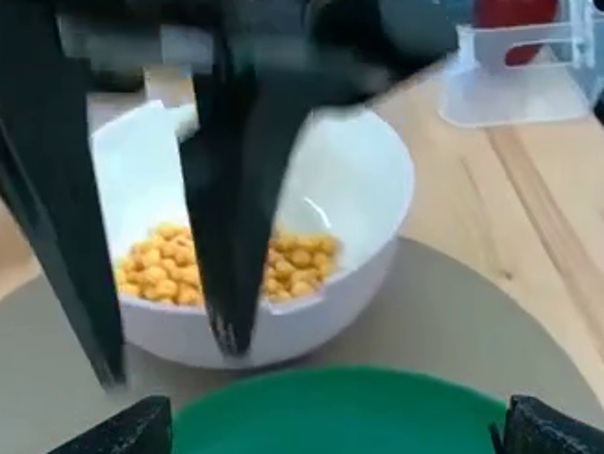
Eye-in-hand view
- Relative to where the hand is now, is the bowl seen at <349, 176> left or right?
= right
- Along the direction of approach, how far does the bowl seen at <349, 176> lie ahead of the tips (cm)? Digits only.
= 25.6
